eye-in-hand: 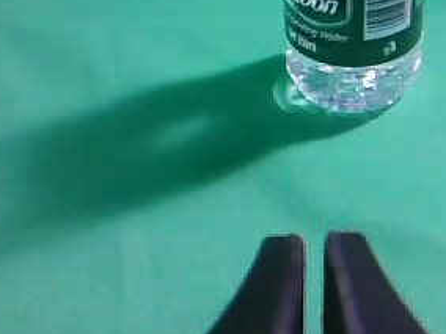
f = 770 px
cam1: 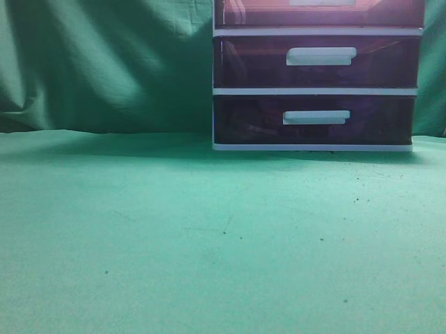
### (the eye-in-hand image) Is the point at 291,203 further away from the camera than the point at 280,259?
yes

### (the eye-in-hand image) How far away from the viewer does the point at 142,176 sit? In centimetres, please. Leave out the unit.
32.2

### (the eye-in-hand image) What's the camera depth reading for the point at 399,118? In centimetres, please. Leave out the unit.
32.5

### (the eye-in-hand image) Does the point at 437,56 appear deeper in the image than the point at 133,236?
yes

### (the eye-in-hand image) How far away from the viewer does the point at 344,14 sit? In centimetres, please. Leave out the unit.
28.8

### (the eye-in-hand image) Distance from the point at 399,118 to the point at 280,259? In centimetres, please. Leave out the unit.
23.2

